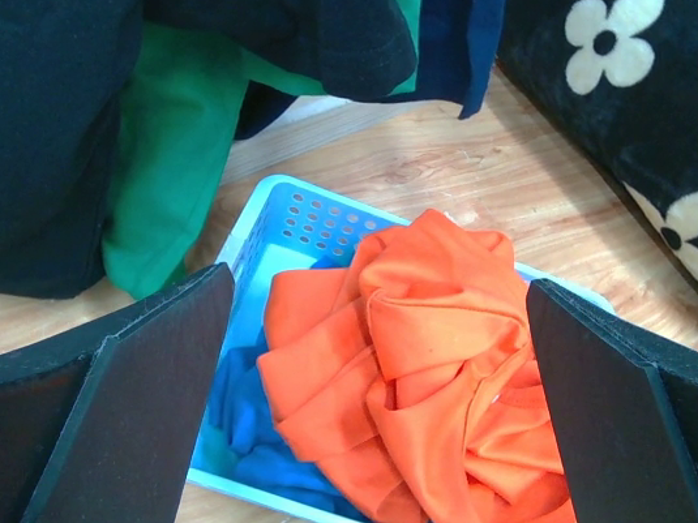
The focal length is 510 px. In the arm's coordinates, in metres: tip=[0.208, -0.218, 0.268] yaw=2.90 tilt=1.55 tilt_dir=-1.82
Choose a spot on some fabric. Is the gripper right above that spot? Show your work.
Fabric: at (415, 406)
Spot straight below the gripper: (280, 451)
Error right in the picture ≈ 0.057 m
Error up in the picture ≈ 0.011 m
Picture right, in the arm's axes = (cos(yaw), sin(yaw)) = (cos(2.90), sin(2.90)) = (-0.971, 0.239)
Picture up, in the arm's axes = (-sin(yaw), cos(yaw)) = (-0.239, -0.971)
Move = error right × picture right + error up × picture up = 0.057 × (-0.971, 0.239) + 0.011 × (-0.239, -0.971) = (-0.058, 0.003) m
Target = tip + move = (0.208, -0.218) + (-0.058, 0.003) = (0.150, -0.215) m
Length of the move = √((-0.058)² + 0.003²) = 0.058 m
Lined up (within 0.02 m)? 0.058 ≥ 0.02, so no
